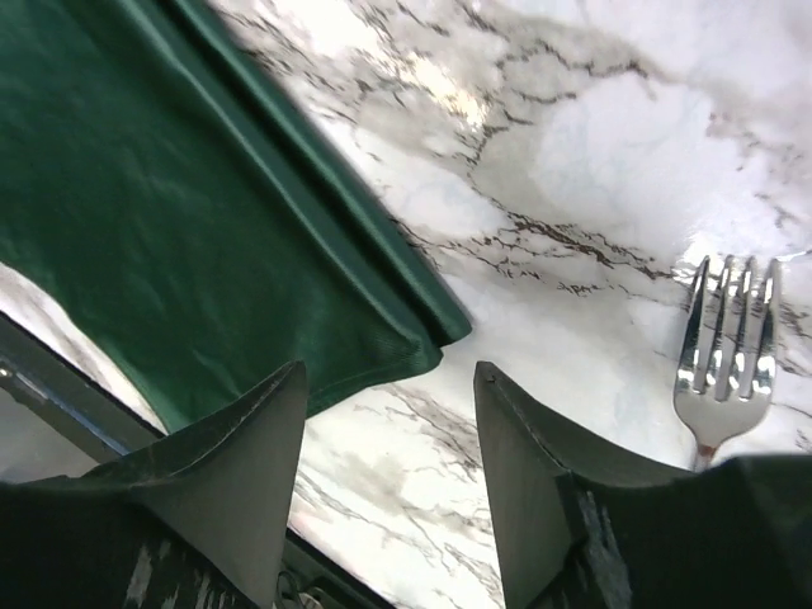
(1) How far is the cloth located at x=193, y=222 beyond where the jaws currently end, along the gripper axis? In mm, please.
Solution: 89 mm
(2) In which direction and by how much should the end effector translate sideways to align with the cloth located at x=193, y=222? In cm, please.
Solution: 8.8 cm to the left
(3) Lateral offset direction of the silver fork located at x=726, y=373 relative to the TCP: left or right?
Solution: Right
